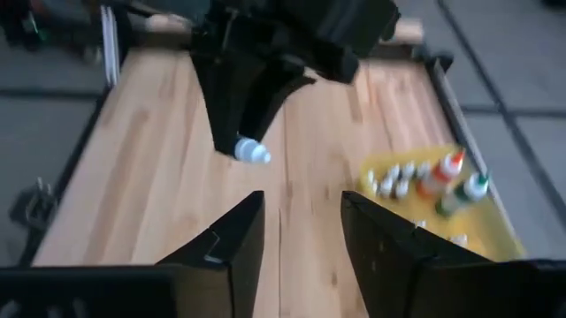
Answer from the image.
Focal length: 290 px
Q: Should the gripper head left in the camera's view if it wants to get sideways closer to the bottle near <470, 190>? Answer in JSON.
A: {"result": "no"}
Q: Starting at the white cap near <250, 151> in the picture, which direction, right or left, leads horizontally to the bottle near <470, 190>? Answer in JSON.
A: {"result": "right"}
Q: Sorting items by how far they are from the camera, closest first, does the bottle near <470, 190> come after the white cap near <250, 151>? Answer in JSON.
A: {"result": "yes"}
Q: If they were matching objects, which would take up more pixels in this wrist-camera shot, the white cap near <250, 151> or the bottle near <470, 190>? Answer in JSON.
A: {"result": "the white cap"}
